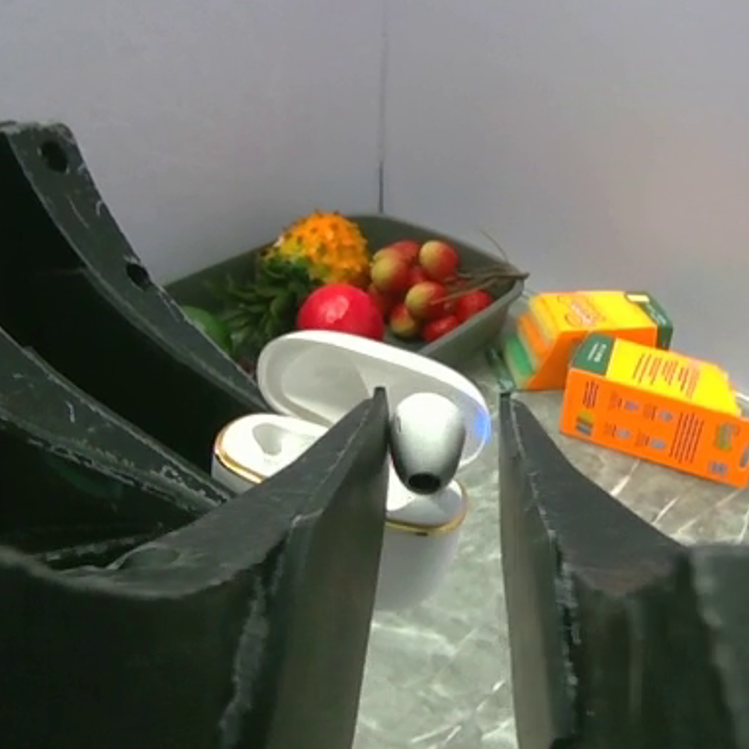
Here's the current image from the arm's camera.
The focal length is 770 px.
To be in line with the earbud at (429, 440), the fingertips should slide 0.1 cm to the left.
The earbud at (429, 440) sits 13.2 cm from the camera.
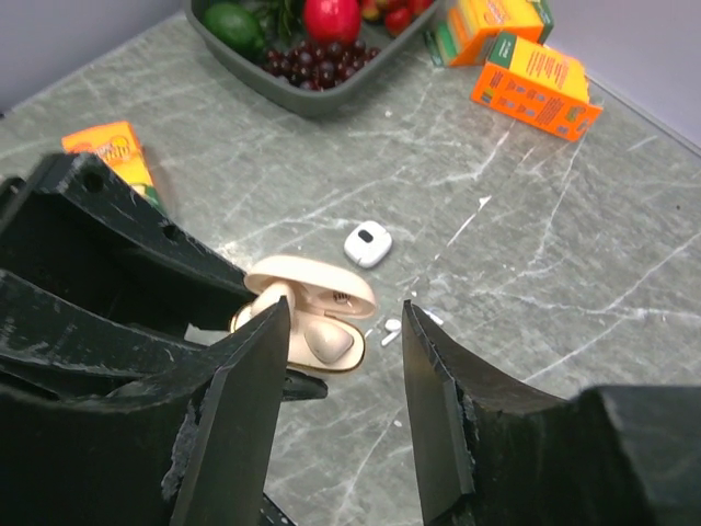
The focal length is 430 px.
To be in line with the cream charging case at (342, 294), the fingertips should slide 0.1 cm to the left.
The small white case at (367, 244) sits 48.8 cm from the camera.
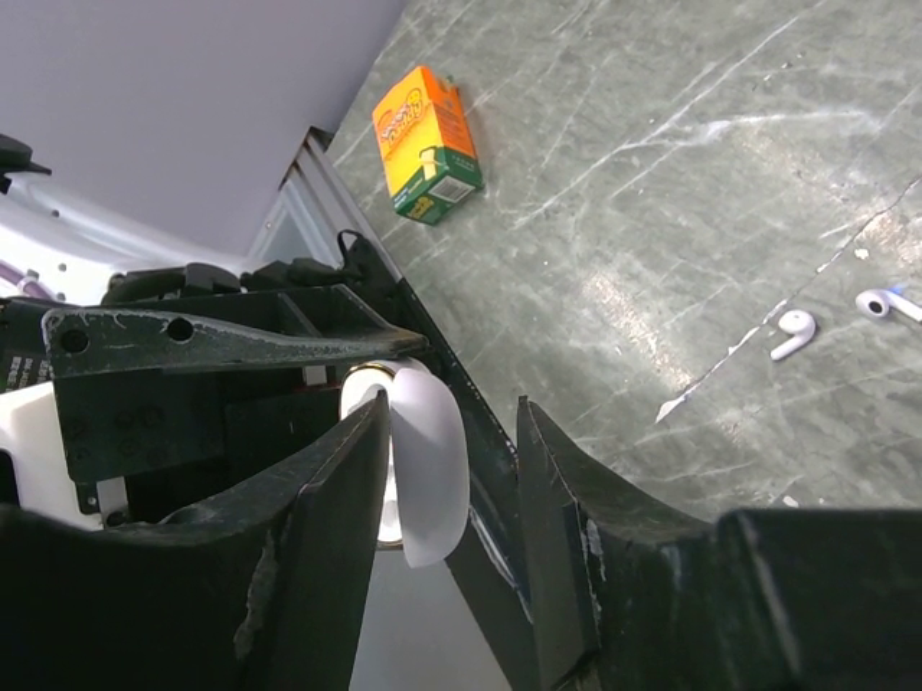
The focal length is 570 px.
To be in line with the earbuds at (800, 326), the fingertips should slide 18.6 cm to the right.
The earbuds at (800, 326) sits 31.1 cm from the camera.
